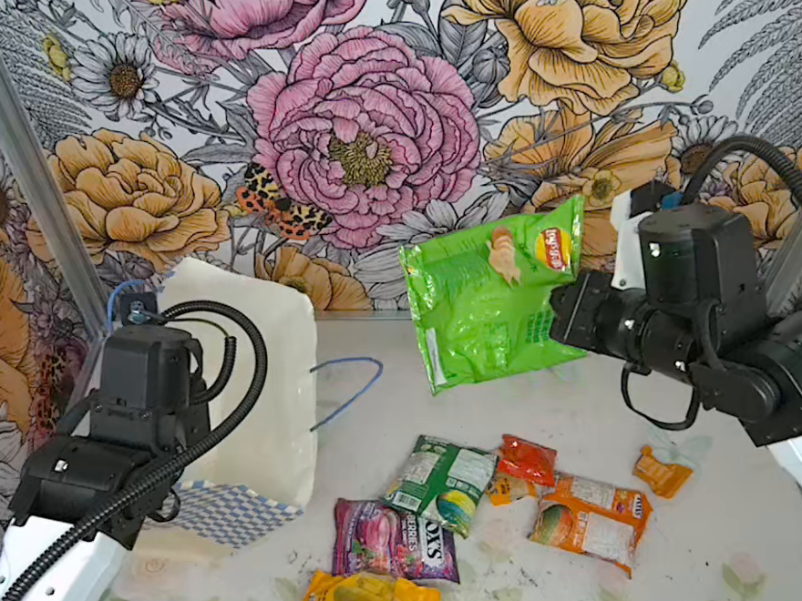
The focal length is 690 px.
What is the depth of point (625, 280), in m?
0.57
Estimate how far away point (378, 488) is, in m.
1.01
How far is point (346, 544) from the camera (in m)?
0.93
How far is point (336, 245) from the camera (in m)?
1.15
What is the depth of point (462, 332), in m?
0.74
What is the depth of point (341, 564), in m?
0.92
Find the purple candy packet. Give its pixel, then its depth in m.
(369, 538), 0.924 m
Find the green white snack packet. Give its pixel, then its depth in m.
(439, 480), 0.974 m
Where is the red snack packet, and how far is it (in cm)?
(520, 458), 100.6 cm
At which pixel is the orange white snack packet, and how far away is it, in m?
(586, 516), 0.940 m
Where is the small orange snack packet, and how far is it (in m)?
(666, 479), 1.012 m
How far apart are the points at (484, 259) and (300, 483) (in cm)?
31.7
